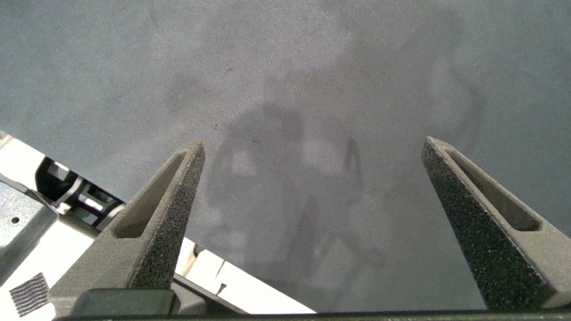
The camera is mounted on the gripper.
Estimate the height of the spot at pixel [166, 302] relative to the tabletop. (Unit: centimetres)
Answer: Its height is 17.9 cm.
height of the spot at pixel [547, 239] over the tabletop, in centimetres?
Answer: Its height is 16.9 cm.
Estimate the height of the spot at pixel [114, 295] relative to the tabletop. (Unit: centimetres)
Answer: It's 17.9 cm up.
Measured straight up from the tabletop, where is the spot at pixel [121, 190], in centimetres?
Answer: Its height is 0.0 cm.
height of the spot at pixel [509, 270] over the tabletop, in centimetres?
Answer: It's 17.0 cm up.
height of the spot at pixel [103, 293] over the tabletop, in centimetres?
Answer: Its height is 17.8 cm.
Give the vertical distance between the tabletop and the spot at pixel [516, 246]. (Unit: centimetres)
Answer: It's 17.1 cm up.
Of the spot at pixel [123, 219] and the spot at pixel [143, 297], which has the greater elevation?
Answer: It's the spot at pixel [143, 297].
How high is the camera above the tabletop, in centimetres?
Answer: It's 23.6 cm up.
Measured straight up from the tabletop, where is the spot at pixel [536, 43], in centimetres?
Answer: Its height is 0.0 cm.
